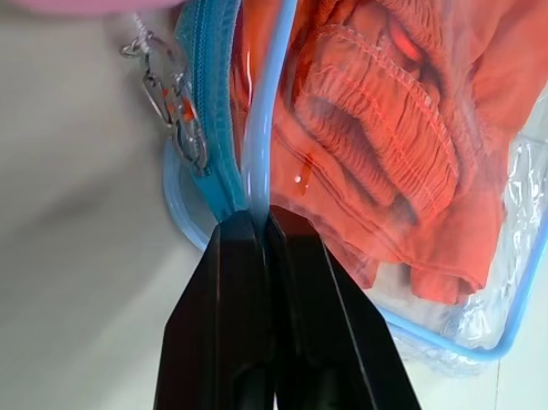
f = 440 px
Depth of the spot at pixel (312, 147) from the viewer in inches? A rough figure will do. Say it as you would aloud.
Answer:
five inches
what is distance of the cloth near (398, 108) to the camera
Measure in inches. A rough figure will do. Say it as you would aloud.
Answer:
five inches
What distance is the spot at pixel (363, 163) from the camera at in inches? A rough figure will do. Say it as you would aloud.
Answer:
five inches
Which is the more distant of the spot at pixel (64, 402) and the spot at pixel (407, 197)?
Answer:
the spot at pixel (407, 197)
